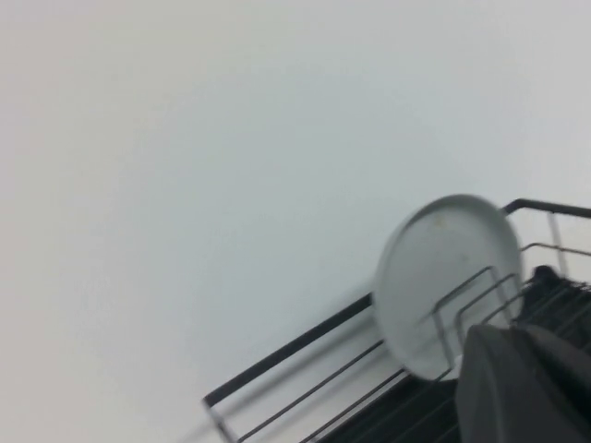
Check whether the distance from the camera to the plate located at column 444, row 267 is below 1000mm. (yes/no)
yes
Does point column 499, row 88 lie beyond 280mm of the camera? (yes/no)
yes
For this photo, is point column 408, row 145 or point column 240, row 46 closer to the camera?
point column 240, row 46
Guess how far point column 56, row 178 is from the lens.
approx. 474mm
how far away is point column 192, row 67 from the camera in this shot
approx. 510mm
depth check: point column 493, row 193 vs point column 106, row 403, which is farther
point column 493, row 193
